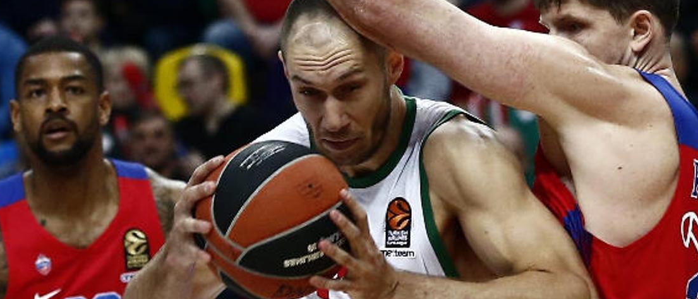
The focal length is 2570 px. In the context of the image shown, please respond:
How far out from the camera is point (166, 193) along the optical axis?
10814 mm

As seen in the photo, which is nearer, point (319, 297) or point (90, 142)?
point (319, 297)

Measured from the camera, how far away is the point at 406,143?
791 cm

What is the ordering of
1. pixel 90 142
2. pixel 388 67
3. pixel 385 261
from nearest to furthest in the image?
pixel 385 261 → pixel 388 67 → pixel 90 142

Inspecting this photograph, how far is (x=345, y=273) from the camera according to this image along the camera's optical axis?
21.2 ft

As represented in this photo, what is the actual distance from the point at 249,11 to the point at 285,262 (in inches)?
491

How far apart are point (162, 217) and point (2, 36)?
7.69 meters

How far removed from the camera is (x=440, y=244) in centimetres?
759

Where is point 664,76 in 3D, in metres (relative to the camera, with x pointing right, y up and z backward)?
(0.93, 0.22, -7.55)

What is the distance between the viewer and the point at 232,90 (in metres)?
17.4

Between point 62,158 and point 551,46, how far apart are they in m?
3.92

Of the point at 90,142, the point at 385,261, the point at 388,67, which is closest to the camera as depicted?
the point at 385,261

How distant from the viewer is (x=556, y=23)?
750 cm

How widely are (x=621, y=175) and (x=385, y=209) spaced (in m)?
1.08

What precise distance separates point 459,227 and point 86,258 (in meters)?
3.03

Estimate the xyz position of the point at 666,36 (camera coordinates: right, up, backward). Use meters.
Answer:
(0.93, 0.33, -7.56)

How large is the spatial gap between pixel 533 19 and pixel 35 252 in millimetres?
6198

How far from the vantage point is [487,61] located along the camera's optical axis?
6.87 meters

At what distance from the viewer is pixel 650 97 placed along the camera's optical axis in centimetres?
699

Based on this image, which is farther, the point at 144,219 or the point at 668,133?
the point at 144,219

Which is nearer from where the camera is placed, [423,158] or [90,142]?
[423,158]

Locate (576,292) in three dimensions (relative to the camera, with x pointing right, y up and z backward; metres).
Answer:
(0.62, -0.39, -6.97)

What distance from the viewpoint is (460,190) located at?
7.47m
